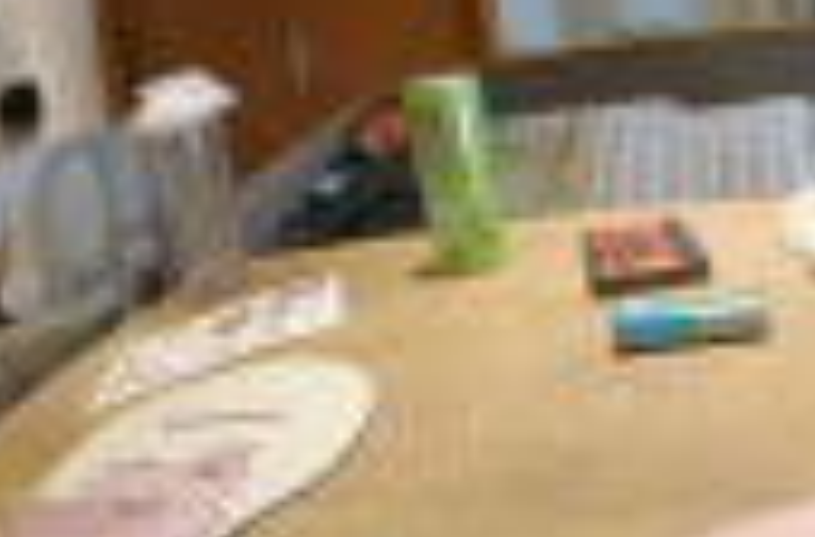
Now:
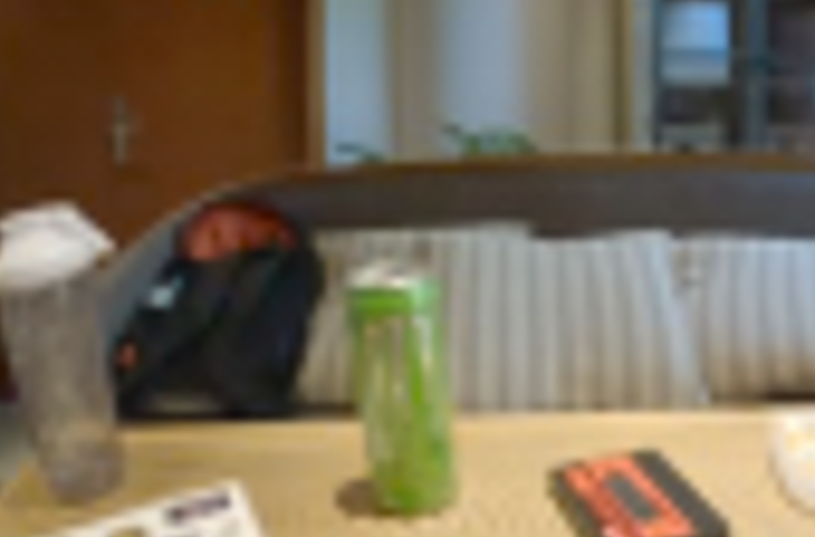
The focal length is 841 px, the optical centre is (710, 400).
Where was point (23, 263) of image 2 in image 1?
[156, 117]
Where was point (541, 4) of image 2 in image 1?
out of view
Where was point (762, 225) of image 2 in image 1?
out of view
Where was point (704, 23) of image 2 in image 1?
out of view
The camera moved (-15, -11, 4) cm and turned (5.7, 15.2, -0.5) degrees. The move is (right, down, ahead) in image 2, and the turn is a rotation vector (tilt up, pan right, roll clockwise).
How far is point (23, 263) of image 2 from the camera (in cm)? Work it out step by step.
Same point in image 1: (156, 117)
Lens distortion: too large to triangulate
Depth ≈ 42.2 cm
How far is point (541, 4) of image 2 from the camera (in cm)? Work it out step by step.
Same point in image 1: out of view, so can't triangulate
Depth ≈ 262.5 cm
